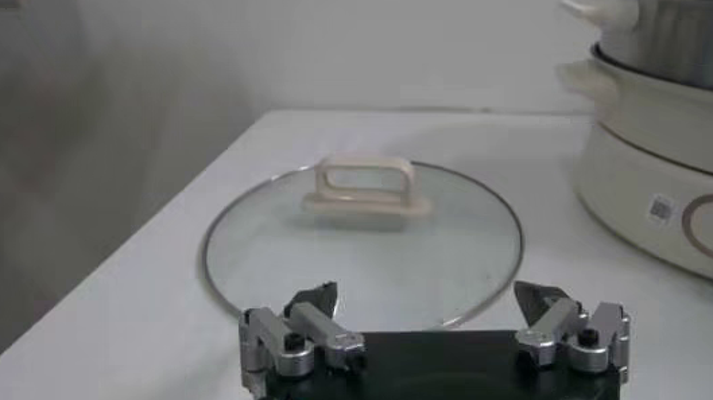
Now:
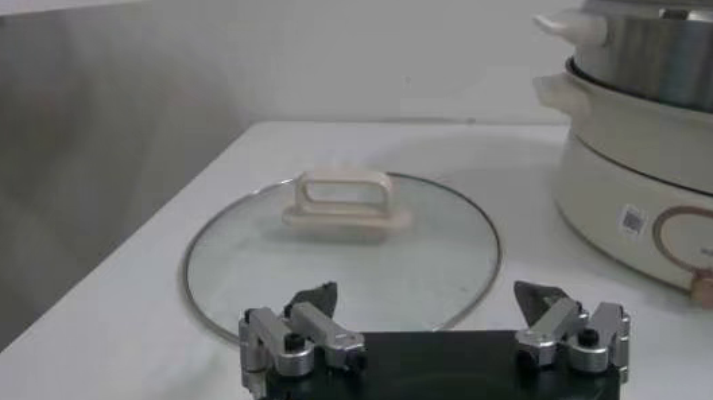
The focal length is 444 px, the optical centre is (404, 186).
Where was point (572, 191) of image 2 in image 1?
[595, 180]
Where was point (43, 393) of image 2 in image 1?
[67, 376]
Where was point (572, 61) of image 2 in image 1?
[597, 46]
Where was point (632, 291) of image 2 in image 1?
[660, 282]
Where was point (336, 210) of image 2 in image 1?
[356, 197]
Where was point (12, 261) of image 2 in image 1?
[24, 249]
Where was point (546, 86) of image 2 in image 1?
[570, 73]
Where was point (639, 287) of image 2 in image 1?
[666, 277]
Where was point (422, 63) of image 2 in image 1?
[437, 51]
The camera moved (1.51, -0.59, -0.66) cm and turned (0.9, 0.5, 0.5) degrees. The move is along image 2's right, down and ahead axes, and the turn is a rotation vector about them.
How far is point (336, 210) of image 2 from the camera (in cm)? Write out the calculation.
Same point in image 1: (356, 197)
Lens distortion: small
Corrected for the turn = (356, 197) rotated by (-0.9, -0.5, -0.5) degrees = (352, 204)
Shift in x = 352 − 336 = 16 px
Pixels from centre = 352 − 404 = -52 px
Depth = (focal length × move right − pixels from centre × move ahead) ÷ shift = (444 × 1.51 − (-52) × (-0.66)) ÷ 16 = (670.44 − 34.32) ÷ 16 = 636.12 ÷ 16 = 39.8 cm
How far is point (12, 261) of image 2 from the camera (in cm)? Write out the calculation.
Same point in image 1: (24, 249)
Lens distortion: small
Corrected for the turn = (24, 249) rotated by (-0.9, -0.5, -0.5) degrees = (17, 260)
Shift in x = 17 − 12 = 5 px, too small to triangulate
Depth by eye ≈ 90.4 cm
